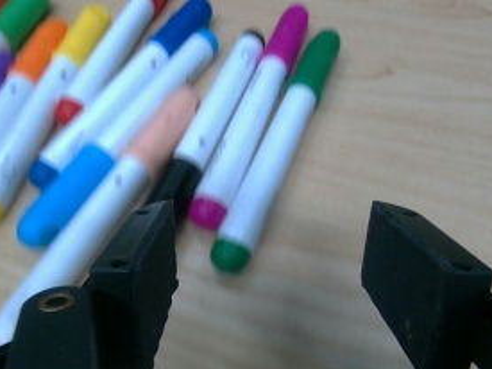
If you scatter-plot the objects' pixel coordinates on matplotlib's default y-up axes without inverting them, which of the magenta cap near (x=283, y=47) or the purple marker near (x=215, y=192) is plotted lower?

the magenta cap

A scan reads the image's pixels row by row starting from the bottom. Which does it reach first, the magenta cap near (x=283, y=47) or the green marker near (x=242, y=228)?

the green marker

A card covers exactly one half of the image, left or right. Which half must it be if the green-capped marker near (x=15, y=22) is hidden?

left

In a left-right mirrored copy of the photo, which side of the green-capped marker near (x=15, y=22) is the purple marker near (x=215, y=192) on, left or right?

left

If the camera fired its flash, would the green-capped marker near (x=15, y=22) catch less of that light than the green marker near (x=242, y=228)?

yes

